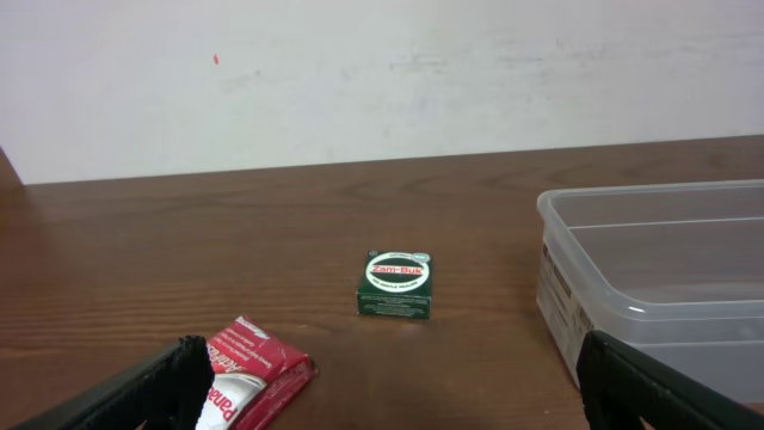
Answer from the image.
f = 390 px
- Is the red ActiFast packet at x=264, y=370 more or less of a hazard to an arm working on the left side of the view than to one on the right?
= more
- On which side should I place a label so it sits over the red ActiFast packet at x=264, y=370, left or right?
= left
